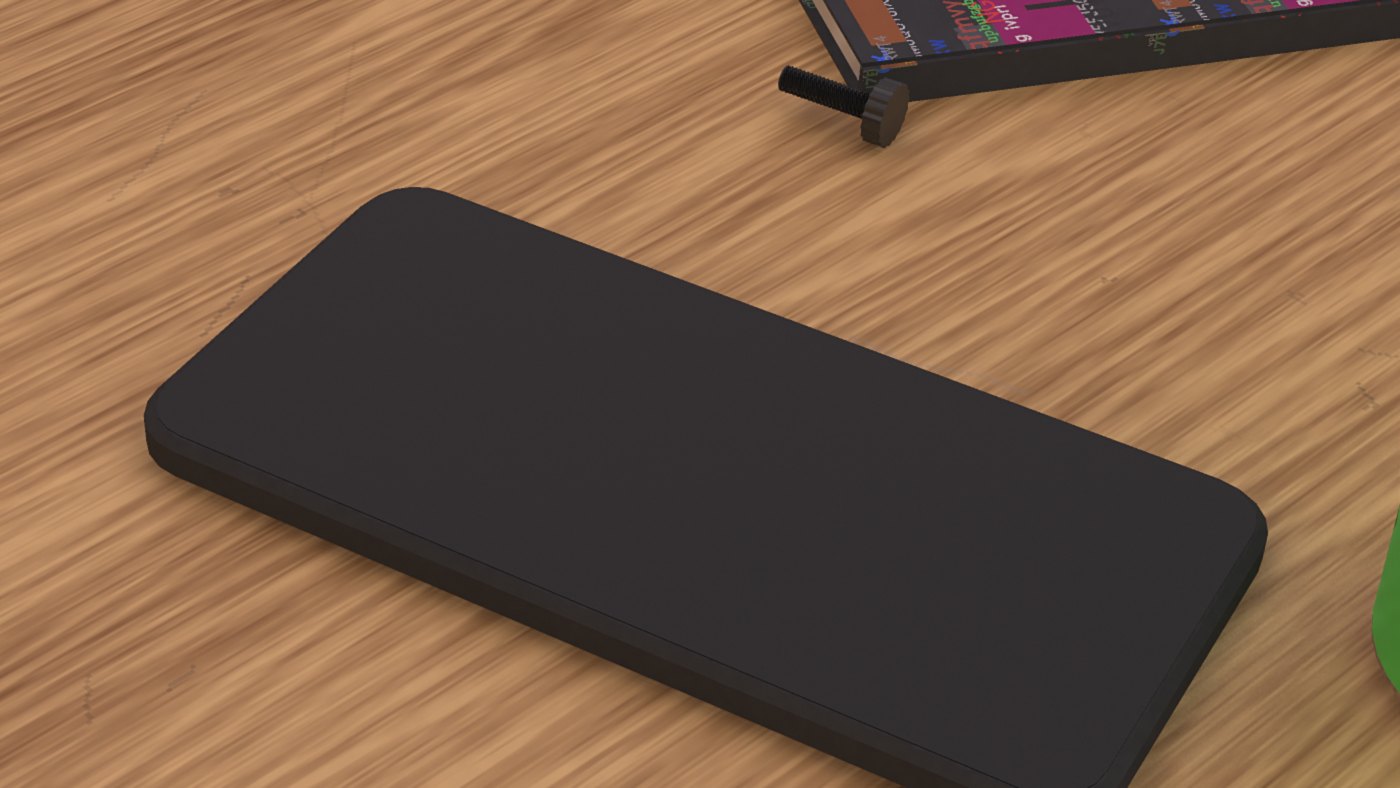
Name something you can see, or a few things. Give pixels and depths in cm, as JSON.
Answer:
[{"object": "bolt", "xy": [868, 107], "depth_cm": 52.7}]

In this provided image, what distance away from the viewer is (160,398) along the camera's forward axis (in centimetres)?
46.1

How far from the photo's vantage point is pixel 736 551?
43.9cm

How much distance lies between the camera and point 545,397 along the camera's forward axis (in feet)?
1.524

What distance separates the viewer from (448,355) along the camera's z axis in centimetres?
47.1

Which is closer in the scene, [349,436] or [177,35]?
[349,436]

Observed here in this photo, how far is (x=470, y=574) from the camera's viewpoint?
435 millimetres

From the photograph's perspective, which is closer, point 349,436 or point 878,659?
point 878,659

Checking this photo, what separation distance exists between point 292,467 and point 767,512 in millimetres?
71

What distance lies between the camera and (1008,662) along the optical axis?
0.424 m

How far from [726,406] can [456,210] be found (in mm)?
66

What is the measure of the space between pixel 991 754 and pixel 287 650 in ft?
0.335

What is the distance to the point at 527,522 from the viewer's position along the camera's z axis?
1.451 ft

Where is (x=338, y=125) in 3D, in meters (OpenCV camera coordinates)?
(-0.064, -0.048, 0.533)

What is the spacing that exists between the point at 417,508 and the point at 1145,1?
19.2 centimetres

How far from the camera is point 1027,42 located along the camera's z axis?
21.50 inches

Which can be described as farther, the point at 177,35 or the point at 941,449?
the point at 177,35

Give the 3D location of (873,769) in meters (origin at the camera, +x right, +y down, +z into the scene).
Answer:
(0.024, 0.052, 0.415)
